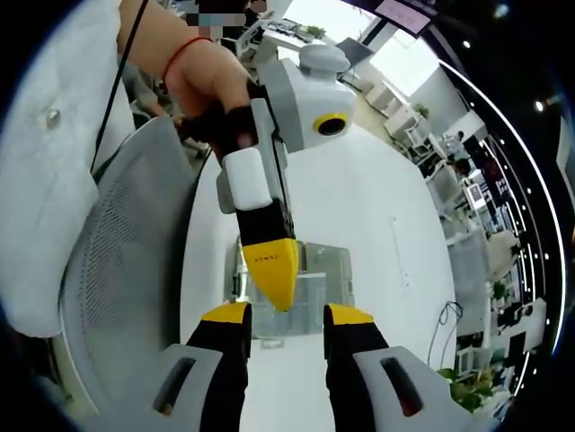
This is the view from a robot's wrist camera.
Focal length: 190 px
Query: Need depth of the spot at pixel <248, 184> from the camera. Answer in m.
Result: Approx. 0.092 meters.
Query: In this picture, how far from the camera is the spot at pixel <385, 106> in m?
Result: Approx. 3.613 meters.
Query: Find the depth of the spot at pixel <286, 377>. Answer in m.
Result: Approx. 0.249 meters.
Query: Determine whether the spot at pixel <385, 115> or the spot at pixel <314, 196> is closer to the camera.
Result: The spot at pixel <314, 196>.
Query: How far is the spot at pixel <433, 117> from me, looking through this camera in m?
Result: Approx. 3.399 meters.
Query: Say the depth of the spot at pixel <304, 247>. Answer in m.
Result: Approx. 0.326 meters.
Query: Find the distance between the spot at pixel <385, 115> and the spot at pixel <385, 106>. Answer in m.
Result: Approx. 0.249 meters.
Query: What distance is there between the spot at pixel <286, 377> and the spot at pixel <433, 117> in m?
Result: Approx. 5.830 meters.
